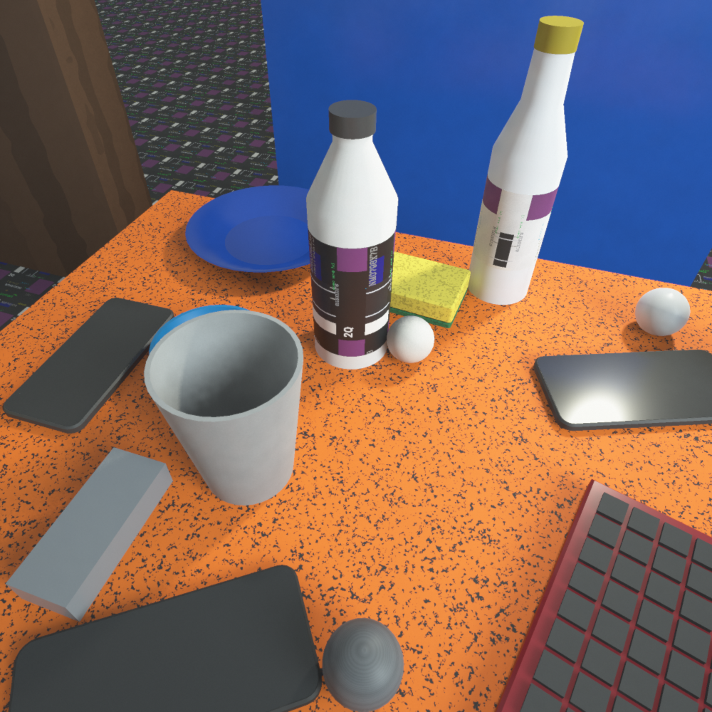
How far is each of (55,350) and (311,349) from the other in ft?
0.73

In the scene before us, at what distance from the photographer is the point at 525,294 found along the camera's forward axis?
520 millimetres

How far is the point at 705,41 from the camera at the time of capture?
655mm

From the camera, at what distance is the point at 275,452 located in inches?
12.77

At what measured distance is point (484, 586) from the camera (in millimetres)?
324

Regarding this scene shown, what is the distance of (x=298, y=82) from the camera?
0.85 m

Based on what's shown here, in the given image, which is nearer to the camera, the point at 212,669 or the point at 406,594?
the point at 212,669

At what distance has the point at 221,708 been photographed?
0.888 feet

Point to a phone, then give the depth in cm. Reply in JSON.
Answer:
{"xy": [628, 389], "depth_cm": 42.8}

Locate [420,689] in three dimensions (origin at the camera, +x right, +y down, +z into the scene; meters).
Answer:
(0.034, 0.178, 0.284)

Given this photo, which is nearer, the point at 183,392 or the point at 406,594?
the point at 406,594

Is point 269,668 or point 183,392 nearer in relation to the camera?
point 269,668

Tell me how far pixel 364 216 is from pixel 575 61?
55.0 centimetres

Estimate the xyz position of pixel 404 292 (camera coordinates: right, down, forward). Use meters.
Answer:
(0.044, -0.058, 0.485)

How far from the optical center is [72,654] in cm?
28.7

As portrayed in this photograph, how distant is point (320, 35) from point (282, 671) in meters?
0.82

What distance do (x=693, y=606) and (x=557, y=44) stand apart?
0.37m

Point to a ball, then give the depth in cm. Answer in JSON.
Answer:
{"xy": [410, 339], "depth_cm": 43.0}

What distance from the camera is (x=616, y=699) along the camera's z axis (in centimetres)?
26.7
